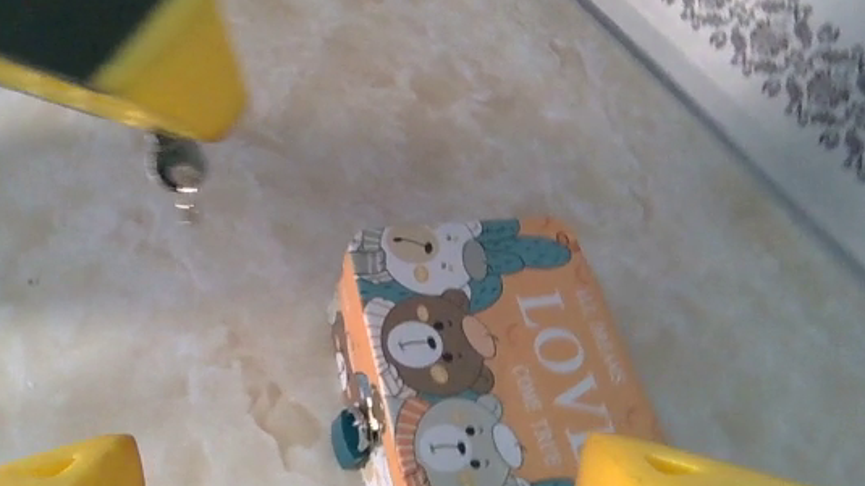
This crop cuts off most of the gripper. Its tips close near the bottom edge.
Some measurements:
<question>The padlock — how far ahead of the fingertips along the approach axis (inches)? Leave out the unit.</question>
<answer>6.5</answer>
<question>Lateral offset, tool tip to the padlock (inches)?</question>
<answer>0.1 to the left</answer>
